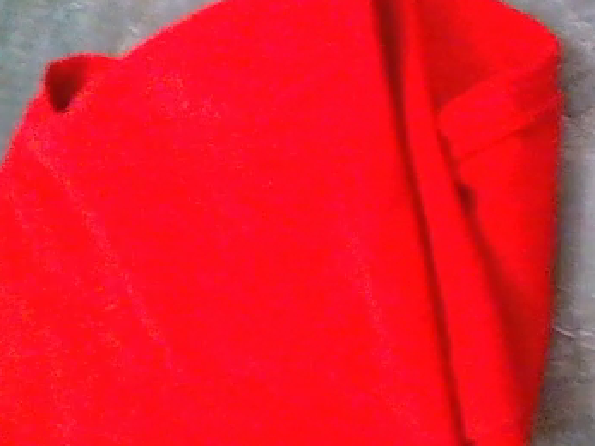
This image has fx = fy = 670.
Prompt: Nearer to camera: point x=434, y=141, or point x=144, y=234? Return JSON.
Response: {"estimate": "point x=434, y=141"}

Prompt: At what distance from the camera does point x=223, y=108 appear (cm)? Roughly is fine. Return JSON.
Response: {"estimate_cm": 19}

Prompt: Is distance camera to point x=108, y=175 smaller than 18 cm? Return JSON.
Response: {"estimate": false}

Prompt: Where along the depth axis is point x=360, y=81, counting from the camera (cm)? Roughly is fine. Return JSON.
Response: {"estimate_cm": 16}

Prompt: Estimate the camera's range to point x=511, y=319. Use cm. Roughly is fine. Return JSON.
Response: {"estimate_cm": 14}

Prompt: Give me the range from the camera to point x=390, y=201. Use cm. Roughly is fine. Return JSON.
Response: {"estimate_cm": 16}

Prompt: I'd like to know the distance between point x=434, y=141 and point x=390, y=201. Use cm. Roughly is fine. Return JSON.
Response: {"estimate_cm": 2}

